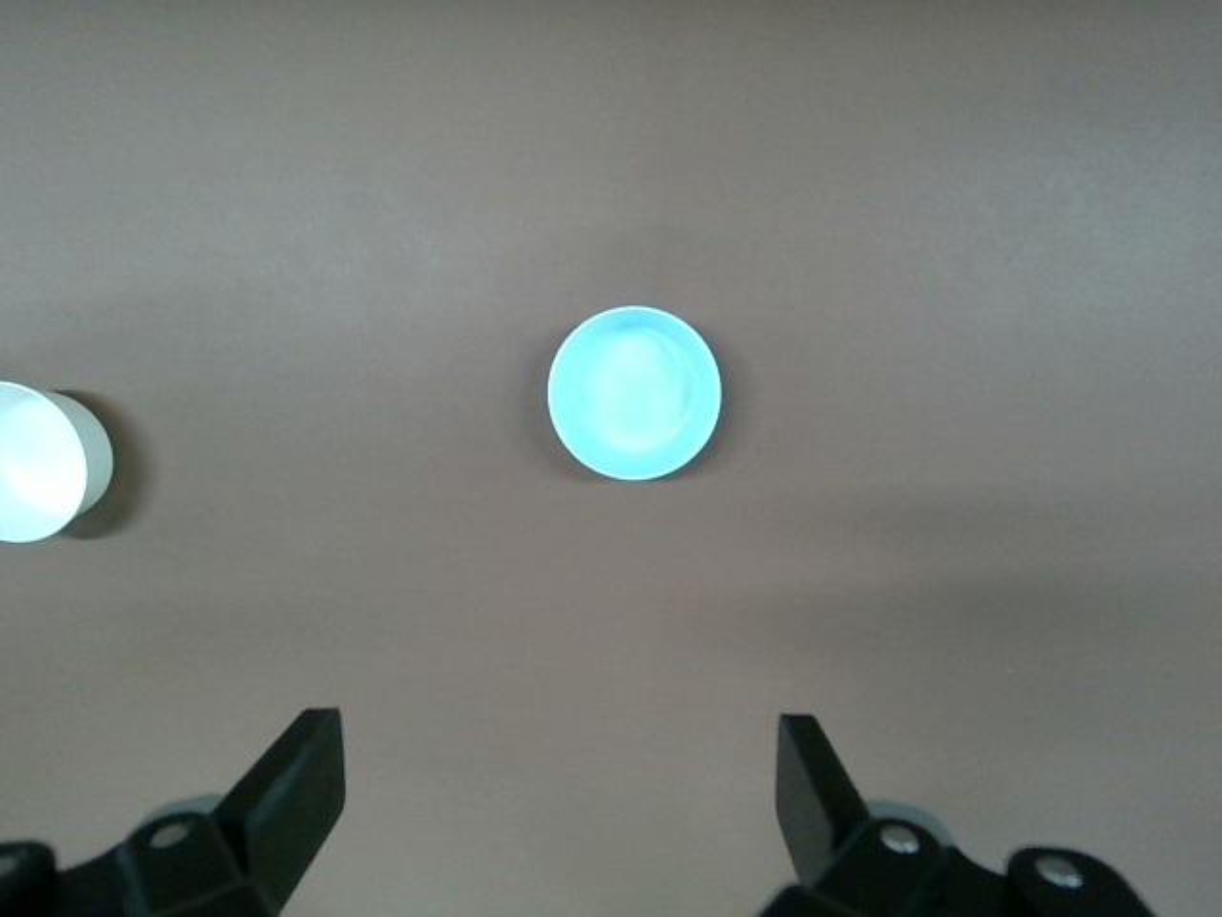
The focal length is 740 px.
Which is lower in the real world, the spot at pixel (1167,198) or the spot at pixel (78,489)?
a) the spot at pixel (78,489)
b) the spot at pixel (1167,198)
b) the spot at pixel (1167,198)
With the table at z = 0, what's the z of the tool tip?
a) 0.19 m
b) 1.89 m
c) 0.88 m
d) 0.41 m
d) 0.41 m
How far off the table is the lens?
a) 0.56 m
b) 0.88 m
a) 0.56 m
